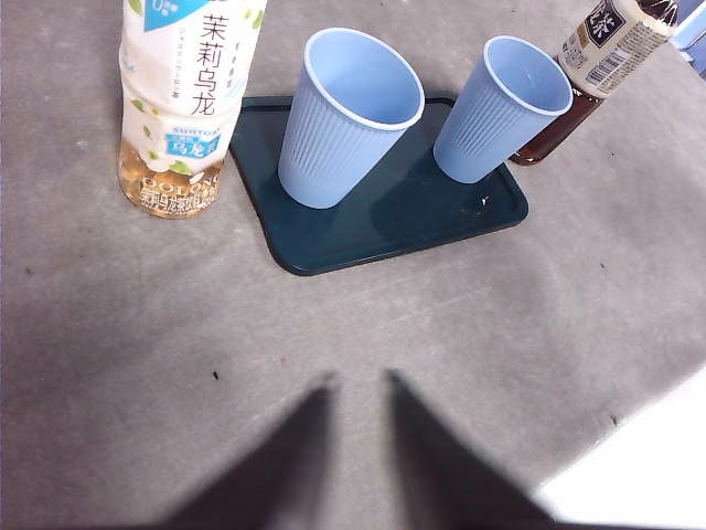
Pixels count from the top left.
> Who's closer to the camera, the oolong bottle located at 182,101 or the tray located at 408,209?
oolong bottle
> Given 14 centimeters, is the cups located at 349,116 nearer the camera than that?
No.
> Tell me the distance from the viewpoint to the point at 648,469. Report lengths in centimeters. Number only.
40.5
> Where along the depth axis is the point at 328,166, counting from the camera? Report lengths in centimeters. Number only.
33.9
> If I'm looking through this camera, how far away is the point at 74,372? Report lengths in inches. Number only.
10.8
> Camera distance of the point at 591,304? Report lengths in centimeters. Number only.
47.4
